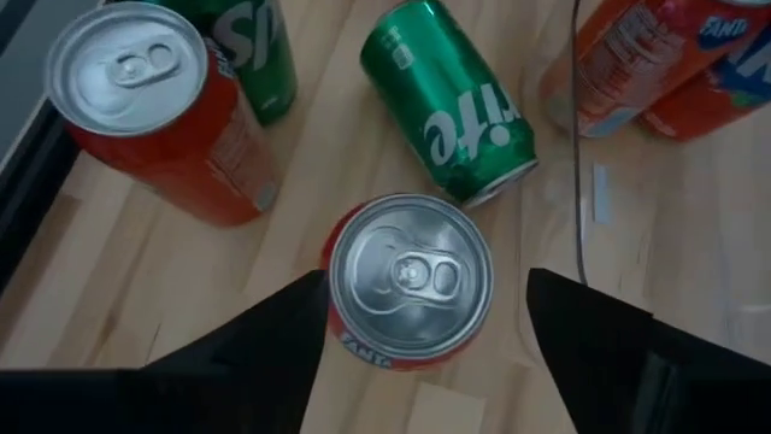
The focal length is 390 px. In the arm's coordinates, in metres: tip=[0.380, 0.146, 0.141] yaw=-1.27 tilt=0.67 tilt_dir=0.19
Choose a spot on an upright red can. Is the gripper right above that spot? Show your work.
Upright red can: at (407, 283)
Spot straight below the gripper: (416, 296)
Gap right in the picture ≈ -0.003 m
Gap up in the picture ≈ 0.004 m
Picture right, in the arm's axes = (cos(yaw), sin(yaw)) = (cos(-1.27), sin(-1.27)) = (0.296, -0.955)
Picture up, in the arm's axes = (-sin(yaw), cos(yaw)) = (0.955, 0.296)
Move = gap right × picture right + gap up × picture up = -0.003 × (0.296, -0.955) + 0.004 × (0.955, 0.296) = (0.003, 0.004) m
New position = tip + move = (0.380, 0.146) + (0.003, 0.004) = (0.383, 0.150) m
Length of the move = √(0.003² + 0.004²) = 0.005 m
Lined up (within 0.02 m)? 0.005 < 0.02, so yes
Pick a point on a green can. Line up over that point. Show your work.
Green can: at (452, 103)
Spot straight below the gripper: (416, 296)
Gap right in the picture ≈ 0.030 m
Gap up in the picture ≈ 0.110 m
Picture right, in the arm's axes = (cos(yaw), sin(yaw)) = (cos(-1.27), sin(-1.27)) = (0.296, -0.955)
Picture up, in the arm's axes = (-sin(yaw), cos(yaw)) = (0.955, 0.296)
Move = gap right × picture right + gap up × picture up = 0.030 × (0.296, -0.955) + 0.110 × (0.955, 0.296) = (0.114, 0.004) m
New position = tip + move = (0.380, 0.146) + (0.114, 0.004) = (0.494, 0.150) m
Length of the move = √(0.114² + 0.004²) = 0.114 m
Lined up already (within 0.02 m)? 0.114 ≥ 0.02, so no
